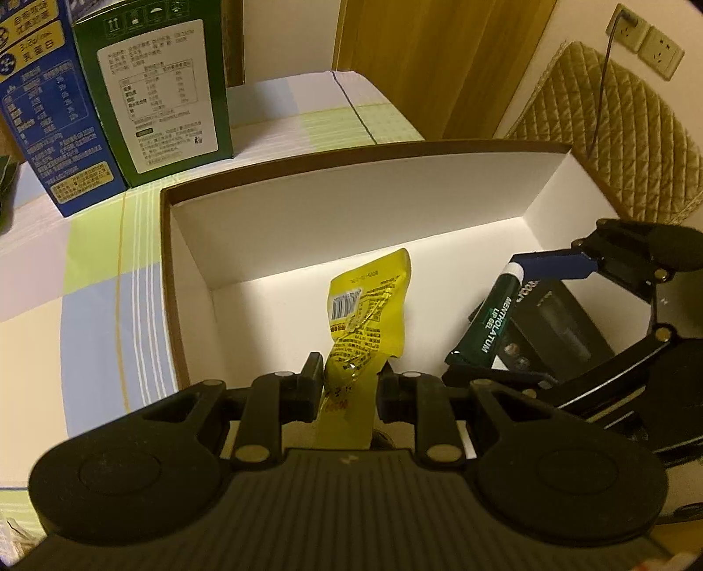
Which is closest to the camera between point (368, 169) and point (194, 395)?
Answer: point (194, 395)
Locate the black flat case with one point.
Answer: (558, 321)
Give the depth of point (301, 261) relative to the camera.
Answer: 25.6 centimetres
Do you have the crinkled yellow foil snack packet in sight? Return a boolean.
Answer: true
